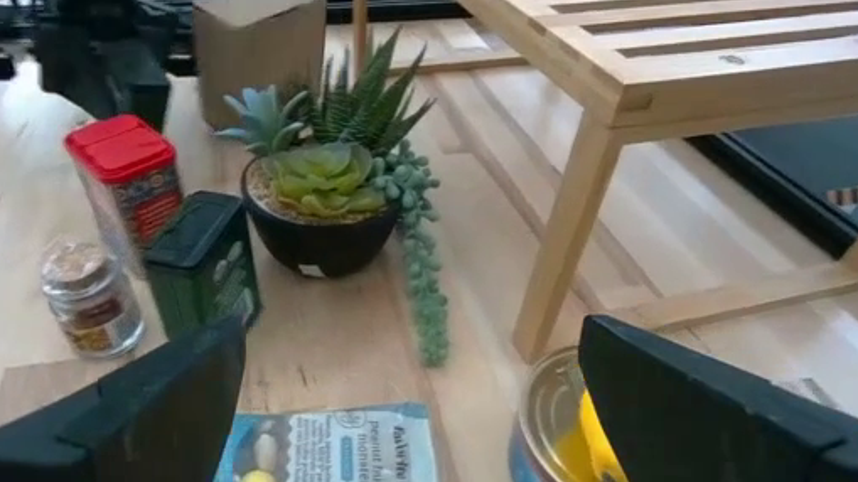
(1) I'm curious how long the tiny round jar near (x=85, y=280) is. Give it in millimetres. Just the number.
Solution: 68
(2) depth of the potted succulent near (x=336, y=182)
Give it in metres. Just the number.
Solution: 0.309
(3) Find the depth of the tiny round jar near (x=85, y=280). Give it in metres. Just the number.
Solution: 0.276
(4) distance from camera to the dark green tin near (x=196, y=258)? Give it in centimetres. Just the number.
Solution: 25.1
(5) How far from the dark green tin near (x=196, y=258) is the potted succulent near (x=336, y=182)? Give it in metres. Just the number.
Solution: 0.094
